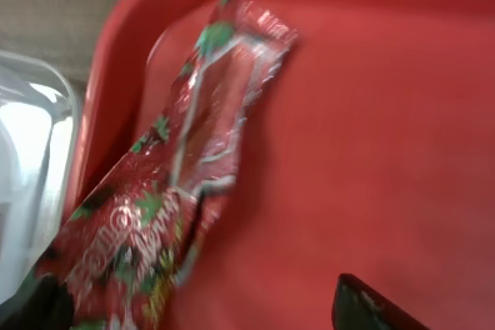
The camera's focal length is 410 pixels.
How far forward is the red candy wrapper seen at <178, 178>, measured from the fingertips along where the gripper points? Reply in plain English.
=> The remaining forward travel before the fingers are even with the red candy wrapper seen at <178, 178> is 4.8 cm.
